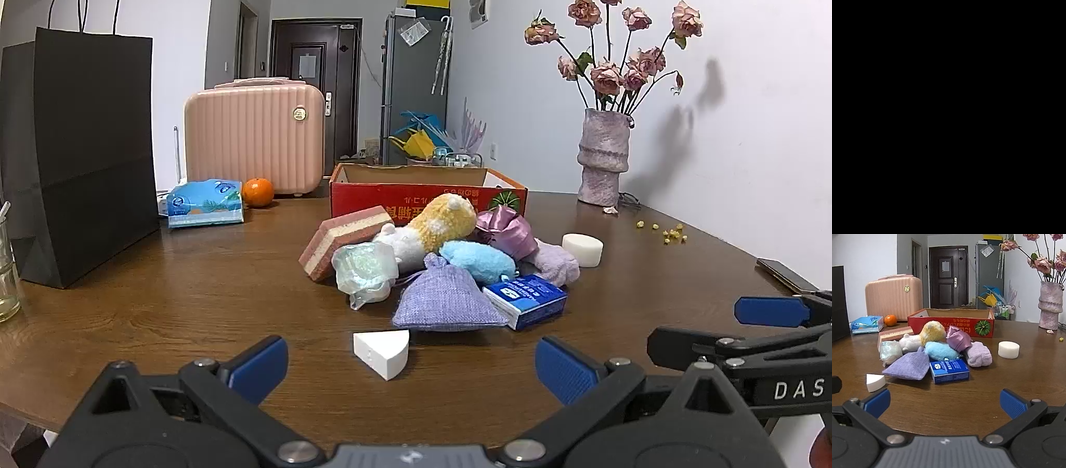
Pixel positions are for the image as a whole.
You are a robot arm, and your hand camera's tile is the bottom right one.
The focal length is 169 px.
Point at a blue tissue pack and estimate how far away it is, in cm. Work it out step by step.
Position in the image: (949, 370)
Endpoints: (931, 373), (969, 369)
Span in pixels = √((969 - 931)² + (373 - 369)²) = 38 px
True span ≈ 7.8 cm
Depth = focal length · true span / span in pixels = 169 · 7.8 / 38 = 34.7 cm
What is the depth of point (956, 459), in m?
0.05
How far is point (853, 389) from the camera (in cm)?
31.4
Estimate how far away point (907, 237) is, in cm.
298.1
